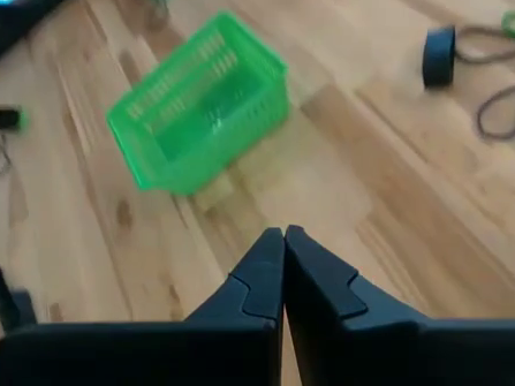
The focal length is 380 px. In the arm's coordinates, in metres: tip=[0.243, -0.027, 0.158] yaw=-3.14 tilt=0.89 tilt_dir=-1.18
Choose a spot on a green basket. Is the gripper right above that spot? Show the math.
Green basket: at (209, 103)
Spot straight below the gripper: (374, 306)
Error right in the image ≈ -0.137 m
Error up in the image ≈ 0.204 m
Image right, in the arm's axes = (cos(yaw), sin(yaw)) = (cos(-3.14), sin(-3.14)) = (-1.000, -0.002)
Image up, in the arm's axes = (-sin(yaw), cos(yaw)) = (0.002, -1.000)
Move = error right * image right + error up * image up = -0.137 * (-1.000, -0.002) + 0.204 * (0.002, -1.000) = (0.137, -0.204) m
New position = tip + move = (0.243, -0.027) + (0.137, -0.204) = (0.380, -0.231) m
Length of the move = sqrt(0.137^2 + (-0.204)^2) = 0.246 m
Lined up (within 0.02 m)? 0.246 >= 0.02, so no
